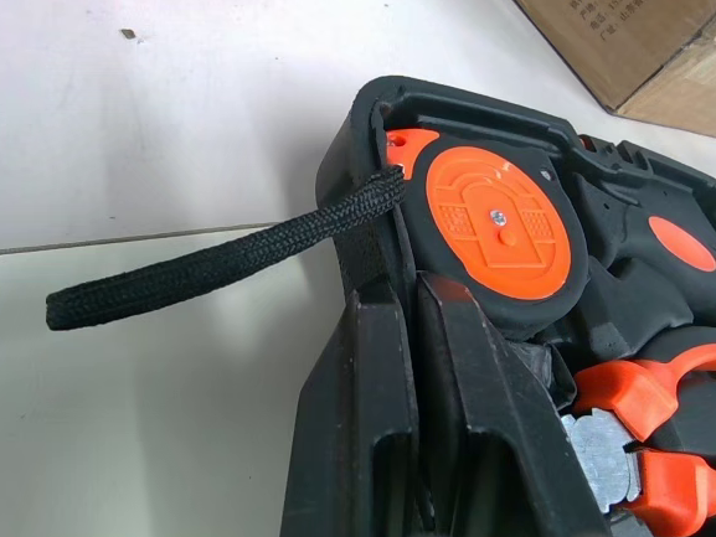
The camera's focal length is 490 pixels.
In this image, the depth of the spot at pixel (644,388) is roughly 0.109 m.
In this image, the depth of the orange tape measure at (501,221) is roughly 0.116 m.
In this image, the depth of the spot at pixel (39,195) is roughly 0.110 m.
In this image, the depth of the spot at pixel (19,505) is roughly 0.083 m.
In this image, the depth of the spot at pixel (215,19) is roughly 0.172 m.
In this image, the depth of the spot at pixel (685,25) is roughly 0.273 m.
